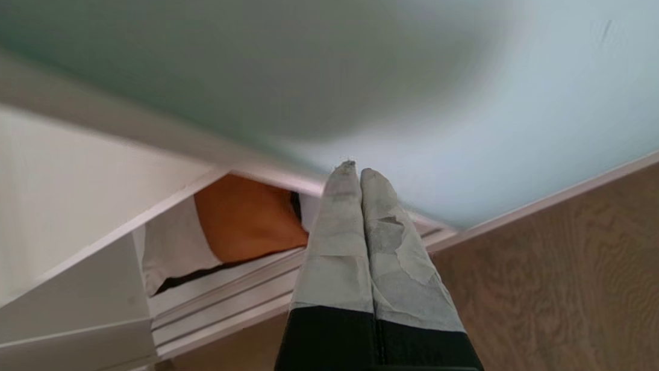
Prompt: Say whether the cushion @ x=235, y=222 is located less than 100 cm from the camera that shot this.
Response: yes

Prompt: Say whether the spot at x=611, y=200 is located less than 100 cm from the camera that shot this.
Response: yes

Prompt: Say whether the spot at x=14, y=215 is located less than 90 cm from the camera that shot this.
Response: yes

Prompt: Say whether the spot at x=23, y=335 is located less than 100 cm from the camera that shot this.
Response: yes

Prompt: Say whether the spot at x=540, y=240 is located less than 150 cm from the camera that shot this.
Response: yes

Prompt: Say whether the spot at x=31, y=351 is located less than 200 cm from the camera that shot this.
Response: yes

